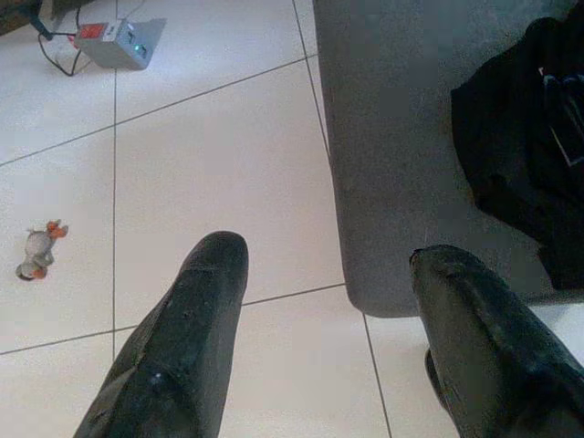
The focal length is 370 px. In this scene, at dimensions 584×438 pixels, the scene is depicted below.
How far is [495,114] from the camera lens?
1.124 feet

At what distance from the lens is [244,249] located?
0.101 metres

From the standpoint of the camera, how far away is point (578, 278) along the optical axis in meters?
0.313

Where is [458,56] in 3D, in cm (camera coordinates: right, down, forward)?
(18.6, -18.0, 40.2)

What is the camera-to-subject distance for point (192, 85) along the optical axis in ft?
3.389

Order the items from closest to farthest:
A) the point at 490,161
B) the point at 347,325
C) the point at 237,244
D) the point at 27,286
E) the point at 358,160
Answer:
1. the point at 237,244
2. the point at 490,161
3. the point at 358,160
4. the point at 347,325
5. the point at 27,286

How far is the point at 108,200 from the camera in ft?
3.293

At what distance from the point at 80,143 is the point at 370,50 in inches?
38.55

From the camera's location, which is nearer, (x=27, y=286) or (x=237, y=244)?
(x=237, y=244)

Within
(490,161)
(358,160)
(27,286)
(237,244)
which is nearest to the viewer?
(237,244)

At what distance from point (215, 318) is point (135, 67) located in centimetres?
123.3

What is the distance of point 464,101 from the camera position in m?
0.360

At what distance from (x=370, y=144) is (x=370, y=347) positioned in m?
0.451

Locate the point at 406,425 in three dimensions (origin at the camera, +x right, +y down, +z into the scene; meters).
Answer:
(0.208, 0.372, 0.653)

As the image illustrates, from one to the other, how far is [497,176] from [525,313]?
301 mm

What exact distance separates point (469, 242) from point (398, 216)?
73mm

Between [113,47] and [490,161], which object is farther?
[113,47]

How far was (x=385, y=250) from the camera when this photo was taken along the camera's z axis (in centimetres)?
38.4

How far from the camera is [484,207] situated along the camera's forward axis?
34.5 centimetres

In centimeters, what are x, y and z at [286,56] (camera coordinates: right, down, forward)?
(-1.0, -43.0, 96.7)

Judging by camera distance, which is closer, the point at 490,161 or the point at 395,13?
the point at 490,161

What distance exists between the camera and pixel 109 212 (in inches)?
39.03

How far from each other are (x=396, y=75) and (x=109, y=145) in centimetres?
91.4
